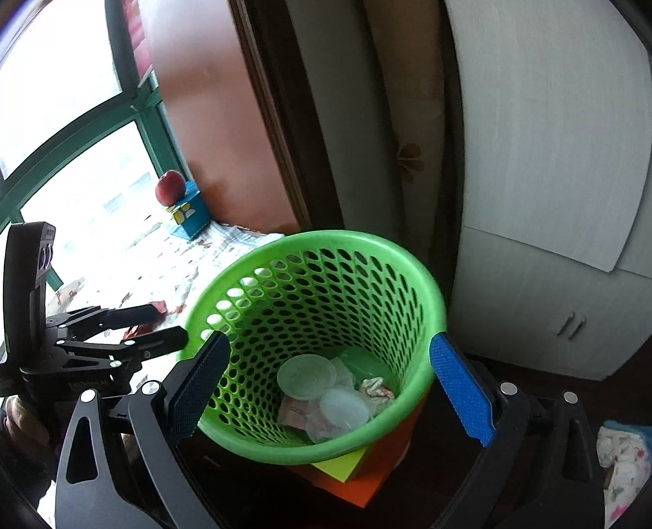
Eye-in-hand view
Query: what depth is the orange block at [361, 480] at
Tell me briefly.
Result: Approximately 32.8 centimeters.
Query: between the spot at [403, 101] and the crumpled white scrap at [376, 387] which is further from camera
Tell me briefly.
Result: That's the spot at [403, 101].
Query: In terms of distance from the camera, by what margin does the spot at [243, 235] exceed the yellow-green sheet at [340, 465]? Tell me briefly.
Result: It's 18.1 centimeters deeper.
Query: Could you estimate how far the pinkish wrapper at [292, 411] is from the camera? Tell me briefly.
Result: Approximately 33.4 centimeters.
